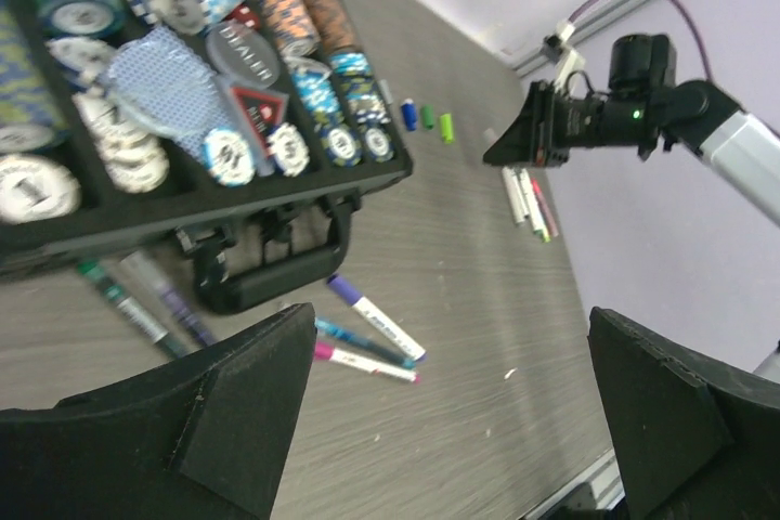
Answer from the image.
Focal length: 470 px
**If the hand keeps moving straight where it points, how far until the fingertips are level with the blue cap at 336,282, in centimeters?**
16.2 cm.

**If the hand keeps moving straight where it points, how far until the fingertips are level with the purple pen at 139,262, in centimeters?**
10.1 cm.

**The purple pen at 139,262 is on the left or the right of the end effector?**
Left.

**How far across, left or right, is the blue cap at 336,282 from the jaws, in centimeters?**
Left: 10.2 cm.

